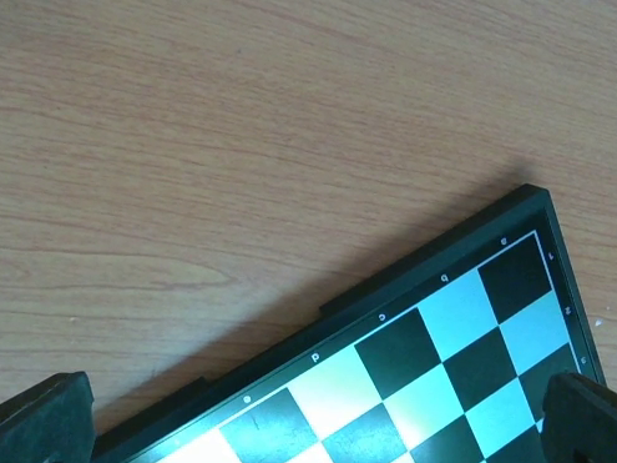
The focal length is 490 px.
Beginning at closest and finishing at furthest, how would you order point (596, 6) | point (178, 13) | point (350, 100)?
point (178, 13), point (350, 100), point (596, 6)

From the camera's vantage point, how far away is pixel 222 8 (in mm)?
174

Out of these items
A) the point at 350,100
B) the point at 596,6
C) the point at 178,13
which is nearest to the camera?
the point at 178,13

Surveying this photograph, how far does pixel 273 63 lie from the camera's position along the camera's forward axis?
18.3 cm

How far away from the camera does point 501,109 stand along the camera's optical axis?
213 millimetres

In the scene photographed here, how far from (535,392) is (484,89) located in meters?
0.15

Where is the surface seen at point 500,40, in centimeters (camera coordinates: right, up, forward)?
(8.2, 8.2, 20.6)

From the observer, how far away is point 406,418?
216 mm

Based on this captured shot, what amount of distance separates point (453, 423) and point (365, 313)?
74mm

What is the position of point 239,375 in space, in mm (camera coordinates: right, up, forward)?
(-27, -56, 193)

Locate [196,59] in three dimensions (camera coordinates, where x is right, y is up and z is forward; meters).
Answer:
(-0.040, 0.062, 0.175)

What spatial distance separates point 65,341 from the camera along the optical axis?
0.607ft

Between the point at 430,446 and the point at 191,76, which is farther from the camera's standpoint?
the point at 430,446

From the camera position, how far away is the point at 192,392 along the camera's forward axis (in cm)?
19.4

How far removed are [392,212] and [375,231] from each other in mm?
11

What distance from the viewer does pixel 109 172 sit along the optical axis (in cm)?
17.6

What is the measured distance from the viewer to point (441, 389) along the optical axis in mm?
217

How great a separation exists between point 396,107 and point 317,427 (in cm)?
13.7

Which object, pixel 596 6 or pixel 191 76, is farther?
pixel 596 6

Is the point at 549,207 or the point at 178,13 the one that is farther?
the point at 549,207

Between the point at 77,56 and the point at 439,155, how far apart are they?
0.475 ft

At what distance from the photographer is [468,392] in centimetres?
22.2
